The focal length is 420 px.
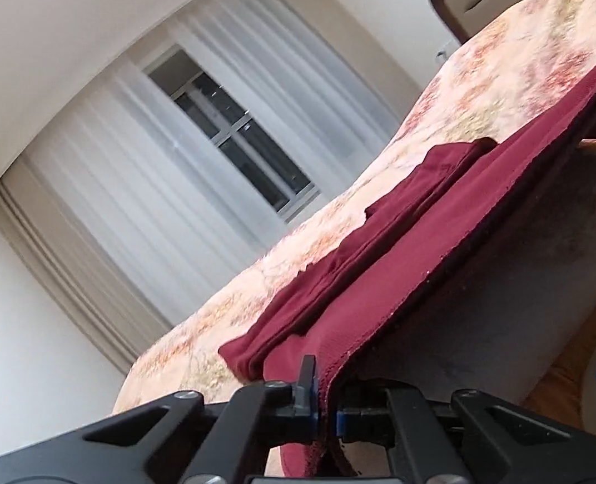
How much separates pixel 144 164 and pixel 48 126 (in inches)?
36.83

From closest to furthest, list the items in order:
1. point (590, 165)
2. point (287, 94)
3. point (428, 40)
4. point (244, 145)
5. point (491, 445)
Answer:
1. point (491, 445)
2. point (590, 165)
3. point (428, 40)
4. point (287, 94)
5. point (244, 145)

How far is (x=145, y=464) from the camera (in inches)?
2.43

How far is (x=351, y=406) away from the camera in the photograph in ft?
0.337

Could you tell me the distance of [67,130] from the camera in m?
2.822

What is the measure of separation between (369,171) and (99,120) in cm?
263.0

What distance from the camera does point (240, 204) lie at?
303.8 cm

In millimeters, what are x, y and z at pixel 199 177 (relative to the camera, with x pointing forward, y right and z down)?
(2995, -731, -482)

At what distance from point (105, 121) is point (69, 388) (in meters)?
1.972

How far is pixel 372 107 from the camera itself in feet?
10.389

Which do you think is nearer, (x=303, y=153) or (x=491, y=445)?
(x=491, y=445)

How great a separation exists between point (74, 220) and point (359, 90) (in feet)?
8.059

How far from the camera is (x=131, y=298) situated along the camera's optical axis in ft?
9.440

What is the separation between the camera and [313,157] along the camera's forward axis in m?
3.111

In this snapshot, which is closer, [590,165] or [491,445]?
[491,445]

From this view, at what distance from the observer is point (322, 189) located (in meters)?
3.121

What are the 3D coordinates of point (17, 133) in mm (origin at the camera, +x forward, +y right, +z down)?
(2552, -2158, -855)

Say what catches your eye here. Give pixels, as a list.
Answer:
- dark red knitted garment [412,236]
- floral peach bedspread [506,64]
